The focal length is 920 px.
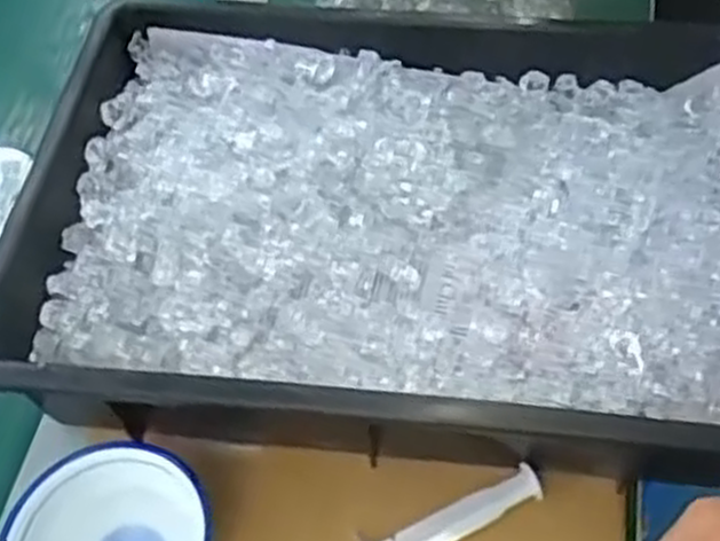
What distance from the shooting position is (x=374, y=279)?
55.6 centimetres

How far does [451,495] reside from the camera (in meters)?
0.498

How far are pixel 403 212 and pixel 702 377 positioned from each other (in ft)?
0.660

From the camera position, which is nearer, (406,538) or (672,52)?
(406,538)

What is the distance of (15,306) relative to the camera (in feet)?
1.597

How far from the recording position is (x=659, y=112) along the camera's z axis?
56.0 centimetres

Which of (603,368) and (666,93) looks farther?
(666,93)

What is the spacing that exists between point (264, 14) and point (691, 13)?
0.531 metres

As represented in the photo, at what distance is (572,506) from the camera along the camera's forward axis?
484mm

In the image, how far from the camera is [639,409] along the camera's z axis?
0.470 m

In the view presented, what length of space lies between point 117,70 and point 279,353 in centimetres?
22.1

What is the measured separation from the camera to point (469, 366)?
0.517m

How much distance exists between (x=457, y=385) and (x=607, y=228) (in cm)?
13.1

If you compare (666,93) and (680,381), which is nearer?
(680,381)

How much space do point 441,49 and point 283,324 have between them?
20.2 centimetres

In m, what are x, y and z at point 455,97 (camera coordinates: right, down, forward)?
(0.063, -0.112, 0.586)

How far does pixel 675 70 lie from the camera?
56.4cm

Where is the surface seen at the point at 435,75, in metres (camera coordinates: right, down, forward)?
(0.051, -0.128, 0.592)

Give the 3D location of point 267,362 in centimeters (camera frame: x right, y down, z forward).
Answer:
(-5.0, 5.1, 51.9)

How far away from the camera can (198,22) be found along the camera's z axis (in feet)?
1.979

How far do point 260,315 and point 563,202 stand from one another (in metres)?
0.194
